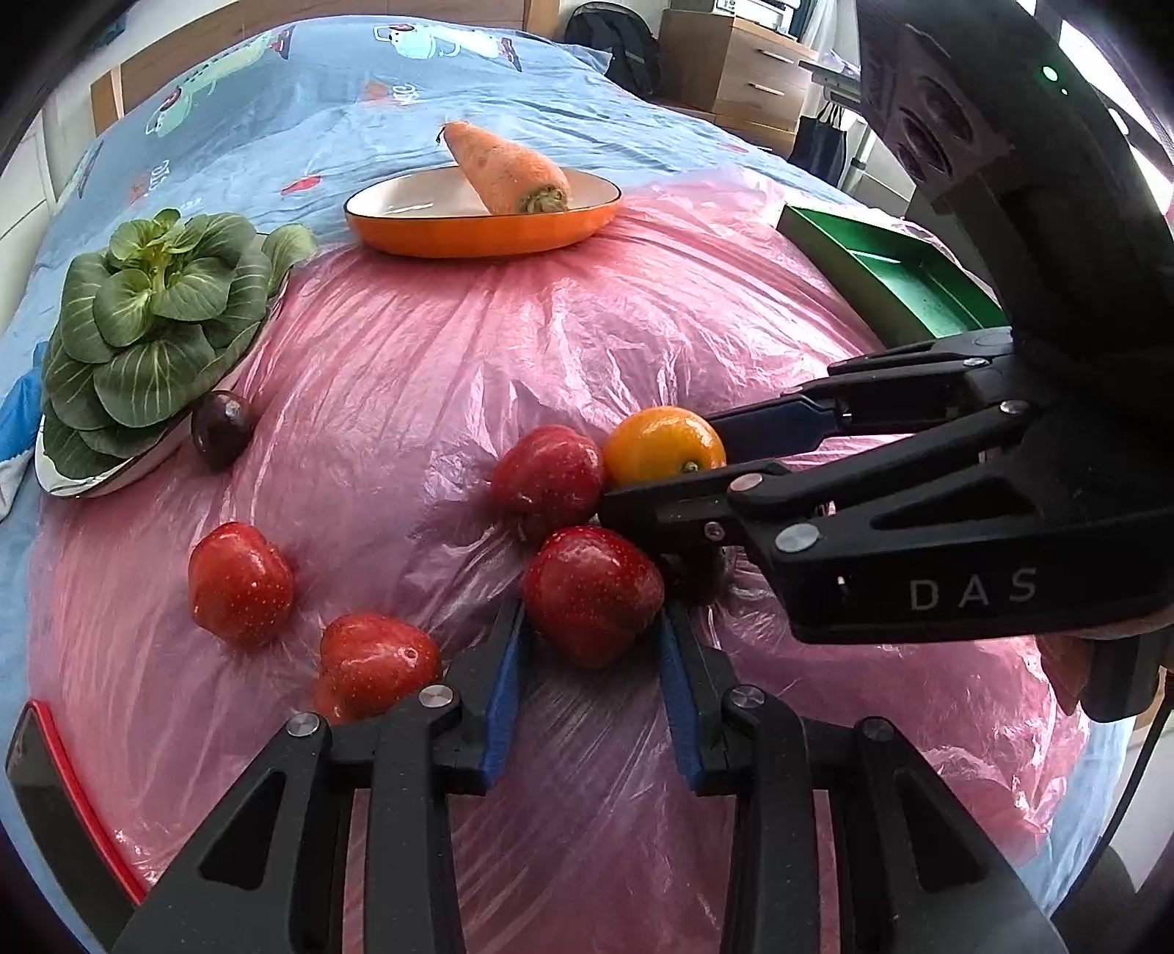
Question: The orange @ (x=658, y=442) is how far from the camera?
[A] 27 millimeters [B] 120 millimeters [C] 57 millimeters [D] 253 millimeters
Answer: [B]

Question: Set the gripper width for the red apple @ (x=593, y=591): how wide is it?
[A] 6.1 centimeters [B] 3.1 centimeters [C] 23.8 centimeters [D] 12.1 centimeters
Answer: [B]

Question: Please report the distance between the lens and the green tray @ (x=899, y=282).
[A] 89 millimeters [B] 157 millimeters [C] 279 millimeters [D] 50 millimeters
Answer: [C]

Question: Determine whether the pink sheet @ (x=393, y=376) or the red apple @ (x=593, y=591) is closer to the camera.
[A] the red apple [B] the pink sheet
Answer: [A]

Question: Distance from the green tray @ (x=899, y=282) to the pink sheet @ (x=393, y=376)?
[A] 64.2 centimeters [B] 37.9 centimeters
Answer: [B]

